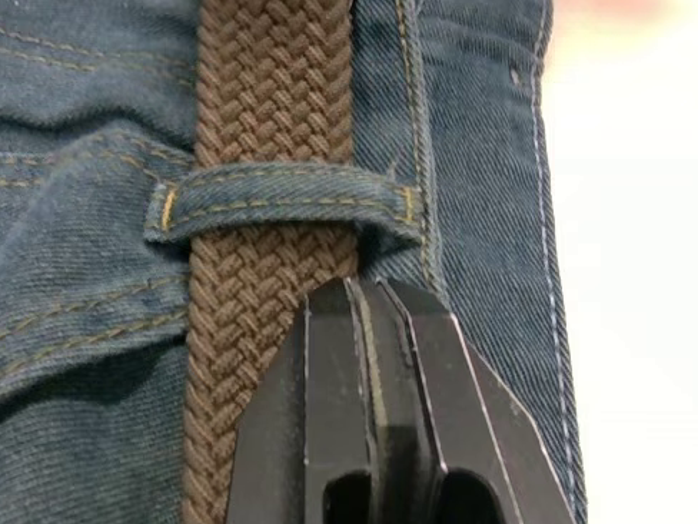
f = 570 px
So how far away from us is the belt at (271, 89) in this picture?
A) 15 centimetres B) 10 centimetres C) 21 centimetres D) 7 centimetres
=> B
In terms of depth, which comes first from the camera: pixel (362, 401) or pixel (425, 204)?
A) pixel (425, 204) B) pixel (362, 401)
=> B
Is pixel (145, 22) more distant from the camera than 22 centimetres?
A) No B) Yes
=> A
Estimate the camera's range to pixel (255, 221).
A) 9 centimetres B) 3 centimetres C) 2 centimetres D) 5 centimetres
=> A
What is the distance between pixel (425, 204) and the belt at (271, 89), measured point to point?
A) 2 centimetres B) 7 centimetres C) 1 centimetre D) 3 centimetres
=> D
What is the direct line distance between pixel (415, 20) and pixel (362, 401)?
A) 18 centimetres B) 9 centimetres C) 4 centimetres
=> B
